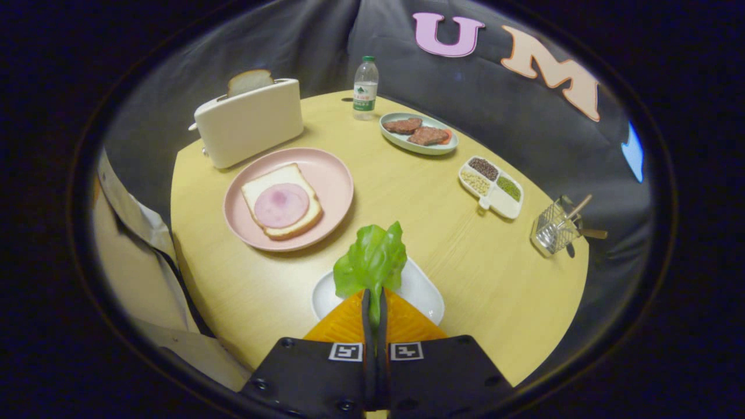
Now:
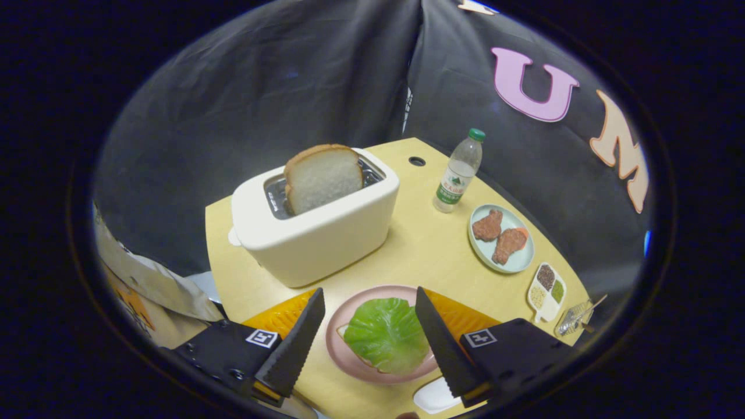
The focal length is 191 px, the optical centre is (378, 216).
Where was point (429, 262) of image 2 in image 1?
[338, 146]
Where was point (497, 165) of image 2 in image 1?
[426, 98]
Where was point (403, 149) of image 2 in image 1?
[339, 95]
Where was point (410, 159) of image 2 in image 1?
[342, 99]
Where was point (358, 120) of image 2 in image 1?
[304, 82]
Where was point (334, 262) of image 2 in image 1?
[255, 139]
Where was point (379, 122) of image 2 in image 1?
[323, 83]
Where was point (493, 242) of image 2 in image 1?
[409, 134]
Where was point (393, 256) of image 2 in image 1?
[307, 145]
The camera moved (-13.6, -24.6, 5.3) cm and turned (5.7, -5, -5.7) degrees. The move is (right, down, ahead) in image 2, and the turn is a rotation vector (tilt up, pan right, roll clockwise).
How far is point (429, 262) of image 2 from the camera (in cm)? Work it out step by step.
Same point in image 1: (338, 146)
Lens distortion: too large to triangulate
Depth ≈ 35.6 cm
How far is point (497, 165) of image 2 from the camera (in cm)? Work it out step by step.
Same point in image 1: (426, 98)
Lens distortion: too large to triangulate
Depth ≈ 55.6 cm
